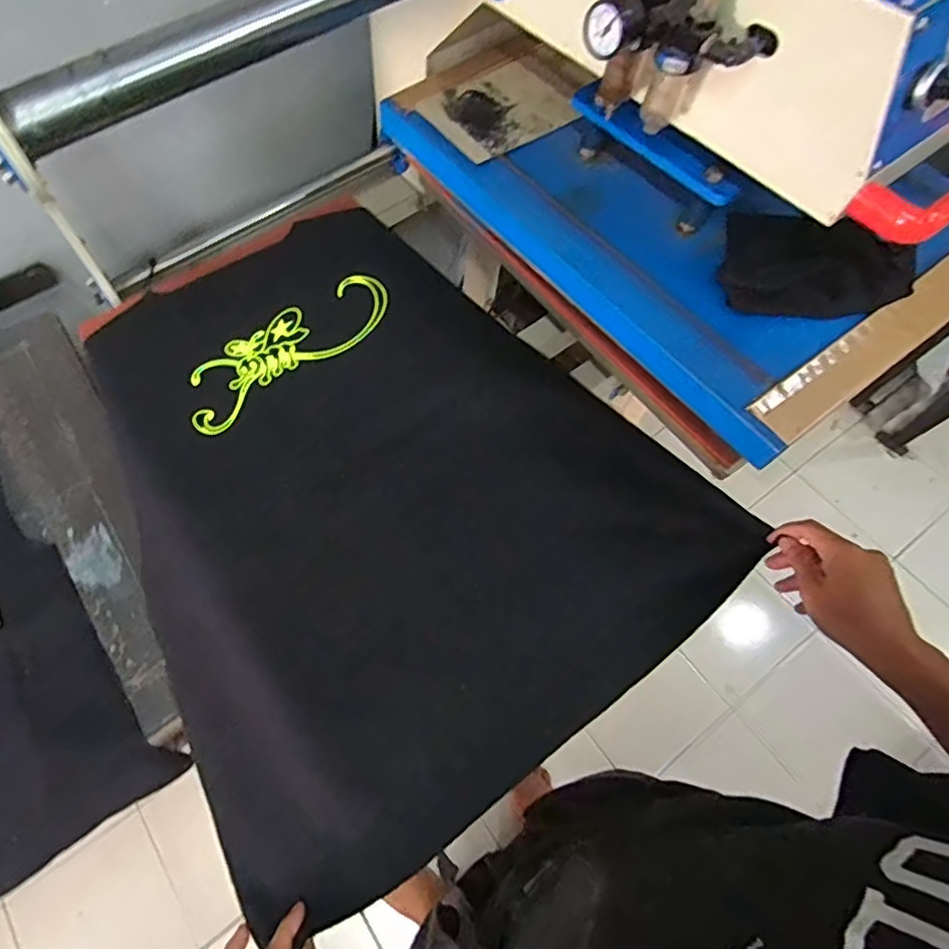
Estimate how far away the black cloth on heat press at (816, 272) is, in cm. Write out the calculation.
Edges: (720, 262), (916, 276)
True size ≈ 18.6 cm
Size in pixels = √((916 - 720)² + (276 - 262)²) = 196 px
Focal length ≈ 590 px
Distance = focal length · true size / size in pixels = 590 · 18.6 / 196 = 56.0 cm
